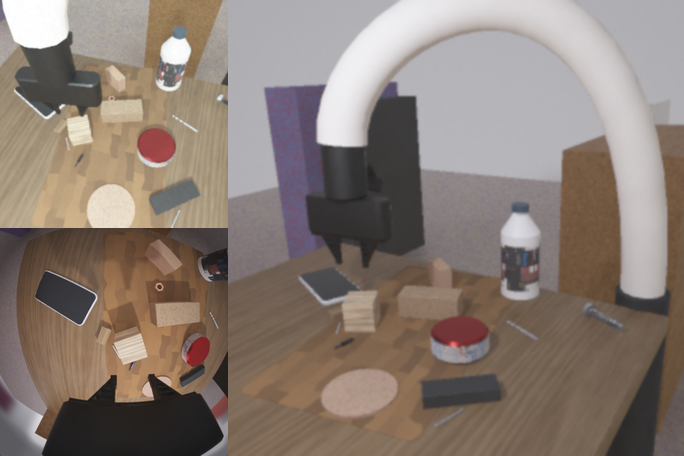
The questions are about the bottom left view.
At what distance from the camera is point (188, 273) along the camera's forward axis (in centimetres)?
14.3

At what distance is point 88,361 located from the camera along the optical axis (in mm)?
248

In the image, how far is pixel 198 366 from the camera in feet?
0.782

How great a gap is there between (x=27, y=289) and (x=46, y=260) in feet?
0.320

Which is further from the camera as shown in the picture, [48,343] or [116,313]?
[48,343]

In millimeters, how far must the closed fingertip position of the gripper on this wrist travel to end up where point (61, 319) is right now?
196

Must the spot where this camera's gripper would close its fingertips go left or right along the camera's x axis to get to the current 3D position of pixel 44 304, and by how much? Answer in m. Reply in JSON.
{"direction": "left", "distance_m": 0.197}

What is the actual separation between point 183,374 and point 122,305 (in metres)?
0.276

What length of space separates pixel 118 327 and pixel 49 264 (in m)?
0.232

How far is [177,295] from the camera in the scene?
0.556 feet

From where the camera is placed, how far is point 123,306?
0.190 meters

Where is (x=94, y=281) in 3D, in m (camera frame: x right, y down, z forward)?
(-0.039, -0.121, 0.174)

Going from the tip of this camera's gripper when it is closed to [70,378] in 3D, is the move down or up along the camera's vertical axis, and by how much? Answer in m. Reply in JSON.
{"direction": "down", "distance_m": 0.068}

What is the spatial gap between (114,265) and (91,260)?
5.1 centimetres

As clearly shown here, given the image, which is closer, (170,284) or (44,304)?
(170,284)

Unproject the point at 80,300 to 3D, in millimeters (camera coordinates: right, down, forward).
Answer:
(-67, -84, 182)

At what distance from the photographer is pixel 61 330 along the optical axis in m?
0.219

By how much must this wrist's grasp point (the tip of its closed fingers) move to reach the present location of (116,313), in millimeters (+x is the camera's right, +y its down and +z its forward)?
(-19, -103, 74)

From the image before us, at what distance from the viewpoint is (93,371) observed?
26.1cm

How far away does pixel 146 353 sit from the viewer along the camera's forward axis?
174 mm

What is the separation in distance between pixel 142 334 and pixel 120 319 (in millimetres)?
58

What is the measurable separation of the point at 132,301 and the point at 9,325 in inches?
85.60

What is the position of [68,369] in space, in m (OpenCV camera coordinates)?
(-0.133, 0.080, 0.265)

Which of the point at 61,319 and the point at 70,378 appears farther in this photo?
the point at 70,378

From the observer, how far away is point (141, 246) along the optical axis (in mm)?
134
